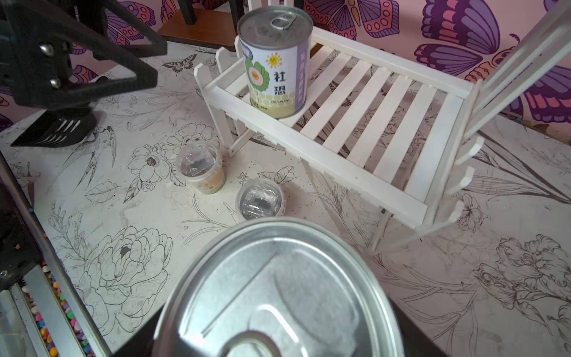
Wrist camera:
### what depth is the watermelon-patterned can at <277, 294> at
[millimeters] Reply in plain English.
It's about 69 millimeters away.

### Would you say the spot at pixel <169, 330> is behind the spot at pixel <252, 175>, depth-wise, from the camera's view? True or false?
false

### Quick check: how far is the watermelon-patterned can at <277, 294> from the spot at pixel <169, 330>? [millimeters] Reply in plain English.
roughly 36 millimeters

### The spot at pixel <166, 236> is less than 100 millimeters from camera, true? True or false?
false

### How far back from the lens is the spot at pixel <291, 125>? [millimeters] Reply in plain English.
246 millimeters or so.

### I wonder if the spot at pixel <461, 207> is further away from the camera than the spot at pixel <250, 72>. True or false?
false

